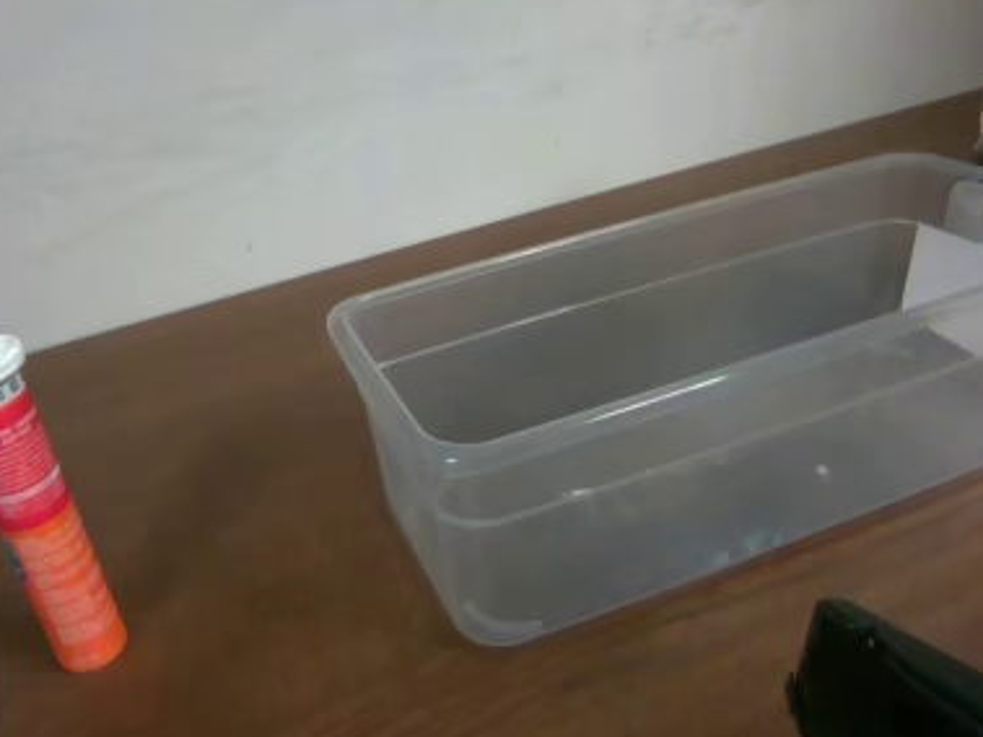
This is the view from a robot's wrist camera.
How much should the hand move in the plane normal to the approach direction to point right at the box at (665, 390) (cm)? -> 8.9 to the right; 6.2 down
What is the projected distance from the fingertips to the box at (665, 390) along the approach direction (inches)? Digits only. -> 6.9
